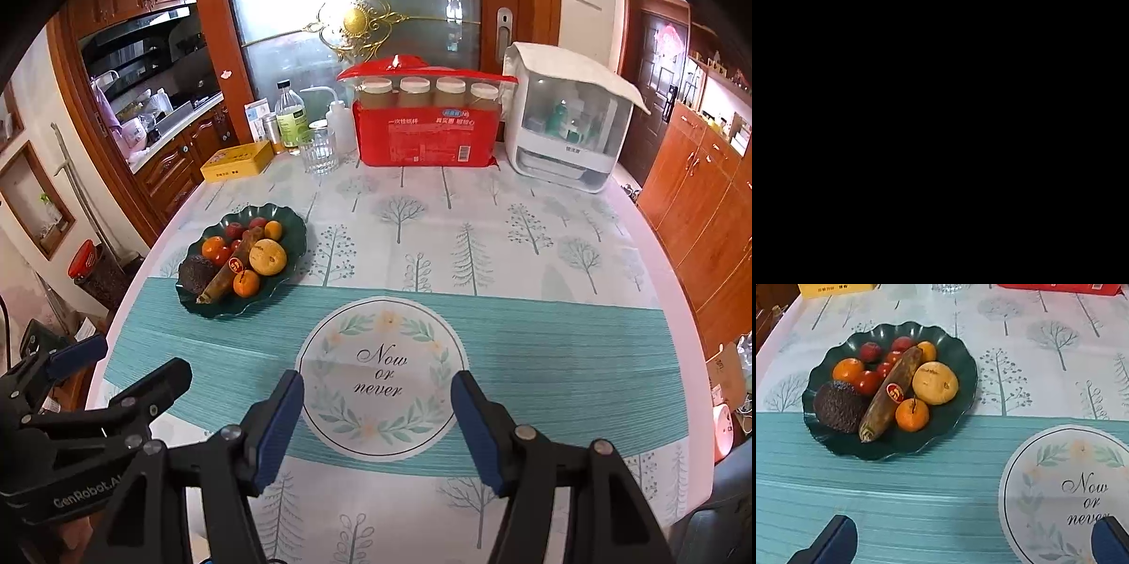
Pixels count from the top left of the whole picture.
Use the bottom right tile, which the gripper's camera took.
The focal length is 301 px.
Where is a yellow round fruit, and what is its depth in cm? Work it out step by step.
Position in the image: (935, 384)
Edge pixels: (915, 371), (954, 397)
Span in the image = sqrt((954 - 915)^2 + (397 - 371)^2) = 47 px
True span ≈ 5.7 cm
Depth = focal length * true span / span in the image = 301 * 5.7 / 47 = 36.5 cm
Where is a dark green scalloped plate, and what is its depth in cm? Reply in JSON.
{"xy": [958, 360], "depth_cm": 41.0}
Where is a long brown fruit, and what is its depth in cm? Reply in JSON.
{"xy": [891, 394], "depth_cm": 35.0}
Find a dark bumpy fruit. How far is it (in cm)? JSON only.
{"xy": [839, 406], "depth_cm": 32.2}
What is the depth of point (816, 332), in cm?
48.4
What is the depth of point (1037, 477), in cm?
33.7
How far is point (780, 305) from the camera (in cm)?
138.1
